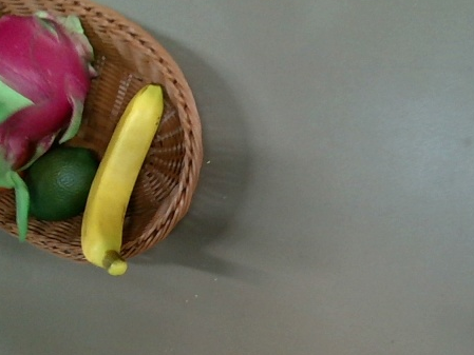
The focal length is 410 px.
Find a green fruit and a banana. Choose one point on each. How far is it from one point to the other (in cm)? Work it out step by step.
Green fruit: pixel (59, 179), depth ≈ 39.9 cm
Banana: pixel (132, 137), depth ≈ 40.5 cm
Gap across the image ≈ 8.2 cm
Depth gap = 40.5 - 39.9 = 0.6 cm
Total distance = √(gap across the image² + depth gap²) = √(8.2² + 0.6²) = 8.2 cm
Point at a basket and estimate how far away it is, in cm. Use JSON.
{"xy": [130, 61], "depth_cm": 41.5}
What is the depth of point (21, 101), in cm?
35.9
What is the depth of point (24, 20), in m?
0.357
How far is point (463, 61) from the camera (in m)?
0.401
